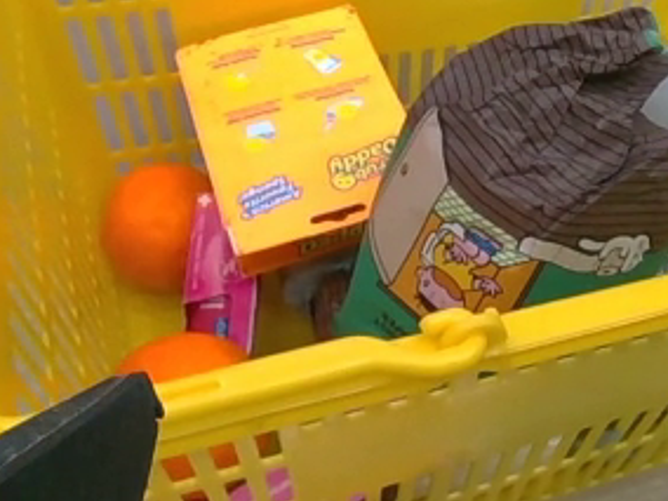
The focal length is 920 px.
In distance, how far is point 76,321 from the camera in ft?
1.390

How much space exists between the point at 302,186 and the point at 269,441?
0.157 metres

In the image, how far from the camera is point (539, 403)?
0.356 metres

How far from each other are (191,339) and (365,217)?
9.7 centimetres

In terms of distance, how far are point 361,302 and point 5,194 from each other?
0.140 m

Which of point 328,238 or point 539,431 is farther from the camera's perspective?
point 328,238

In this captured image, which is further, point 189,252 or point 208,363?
point 189,252

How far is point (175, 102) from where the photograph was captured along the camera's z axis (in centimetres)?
55.2

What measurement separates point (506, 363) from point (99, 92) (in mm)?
336

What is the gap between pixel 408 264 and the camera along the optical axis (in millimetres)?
359

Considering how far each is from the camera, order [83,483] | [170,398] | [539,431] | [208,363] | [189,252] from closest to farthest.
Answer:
[83,483] → [170,398] → [539,431] → [208,363] → [189,252]

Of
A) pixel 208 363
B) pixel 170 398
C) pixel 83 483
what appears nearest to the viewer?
pixel 83 483

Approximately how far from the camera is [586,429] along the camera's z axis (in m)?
0.404

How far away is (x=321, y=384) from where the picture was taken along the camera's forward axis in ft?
0.877

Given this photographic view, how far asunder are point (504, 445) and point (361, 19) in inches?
10.86

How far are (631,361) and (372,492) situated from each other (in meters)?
0.122

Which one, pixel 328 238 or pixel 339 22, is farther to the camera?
pixel 339 22

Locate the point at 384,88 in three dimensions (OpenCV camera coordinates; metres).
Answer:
(0.027, -0.086, 0.486)

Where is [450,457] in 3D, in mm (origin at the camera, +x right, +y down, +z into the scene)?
(49, 86, 377)

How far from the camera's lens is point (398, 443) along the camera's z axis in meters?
0.348

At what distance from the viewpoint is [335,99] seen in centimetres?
48.4

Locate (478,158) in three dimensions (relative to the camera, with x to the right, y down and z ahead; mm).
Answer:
(53, -33, 329)

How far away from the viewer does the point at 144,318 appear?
1.838ft
